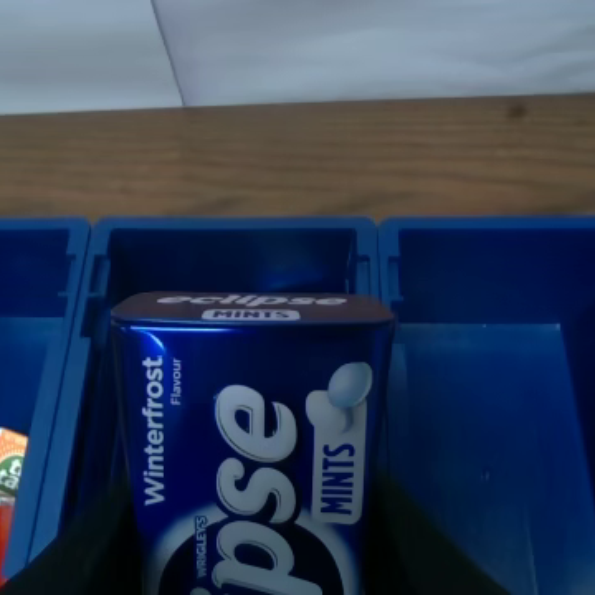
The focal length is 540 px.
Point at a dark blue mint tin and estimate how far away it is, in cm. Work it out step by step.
Pixel: (243, 432)
Endpoints: (126, 443), (376, 443)
Span in the image = 376 - 126 = 250 px
Physical span: about 3.3 cm
Distance = focal length * physical span / span in the image = 540 * 3.3 / 250 = 7.1 cm
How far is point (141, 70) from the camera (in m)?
0.284
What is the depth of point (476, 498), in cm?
22.1
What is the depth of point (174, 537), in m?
0.070
